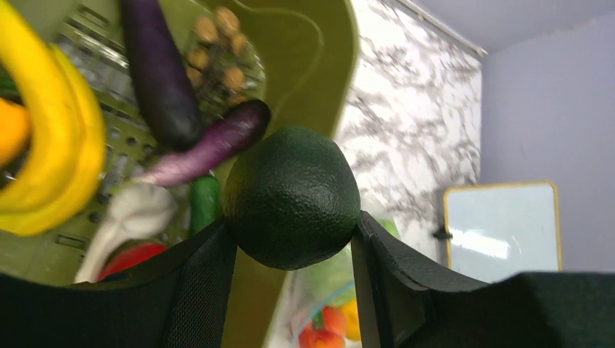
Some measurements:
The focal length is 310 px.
Who's farther from the camera here, the spot at pixel (597,240) or the spot at pixel (310,95)?
the spot at pixel (597,240)
Tell me how far into the scene the spot at pixel (390,270) sits, measured from the camera. Round it. Say it as you would aloud.
eight centimetres
Please identify which of the spot at pixel (558,19) and the spot at pixel (38,96) is nearest the camera.
the spot at pixel (38,96)
Tell me how far into the scene the spot at pixel (562,89) sits, measured from the camera. Round it. Say it as you would aloud.
sixty-nine centimetres
What is the depth value of the spot at pixel (564,101)? Round it. Say it as you would aloud.
sixty-nine centimetres
